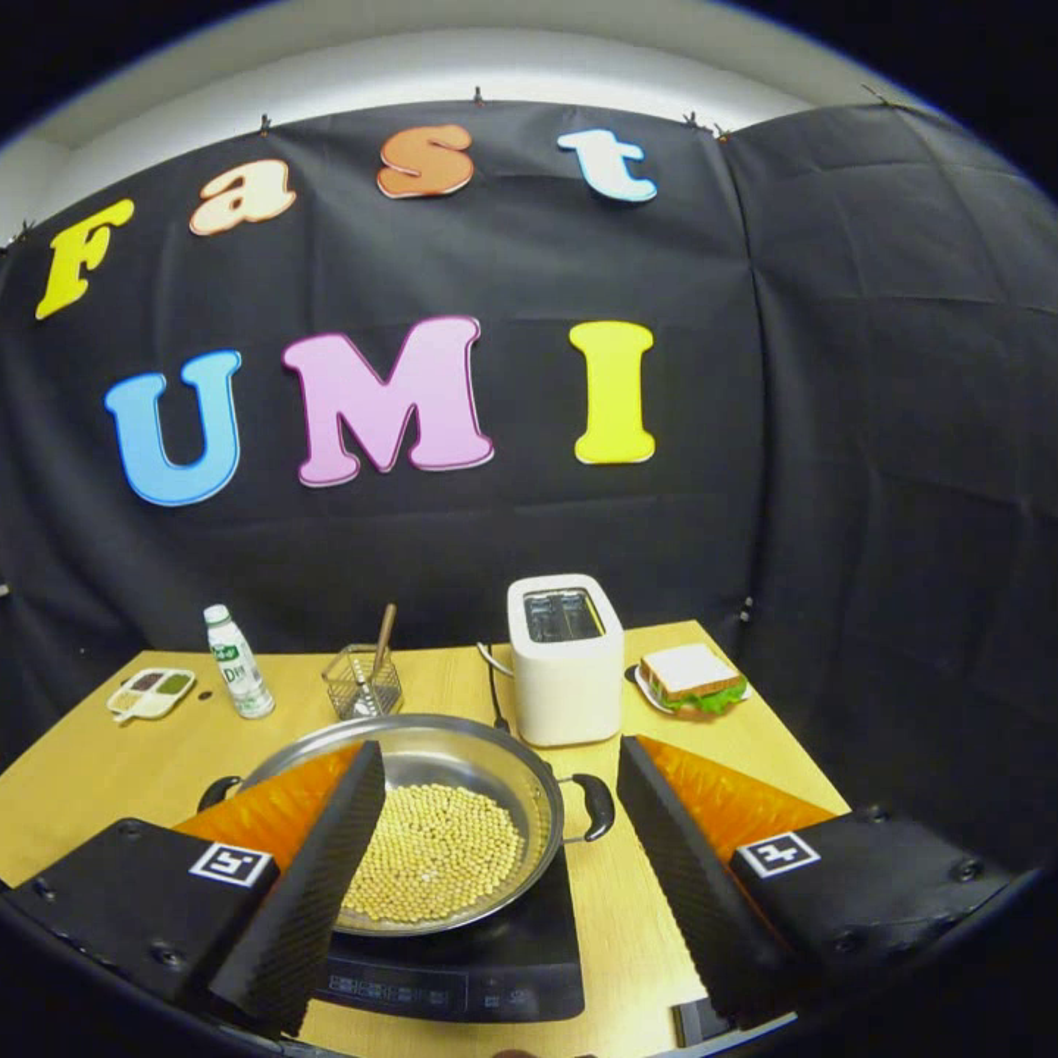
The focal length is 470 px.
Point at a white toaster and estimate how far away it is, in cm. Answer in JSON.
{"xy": [565, 659], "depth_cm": 49.1}
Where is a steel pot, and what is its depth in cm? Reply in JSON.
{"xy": [470, 764], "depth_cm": 42.5}
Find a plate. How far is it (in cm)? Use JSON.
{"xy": [651, 688], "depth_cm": 61.0}
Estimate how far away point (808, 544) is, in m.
0.86
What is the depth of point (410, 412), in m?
0.87
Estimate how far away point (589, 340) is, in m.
0.86
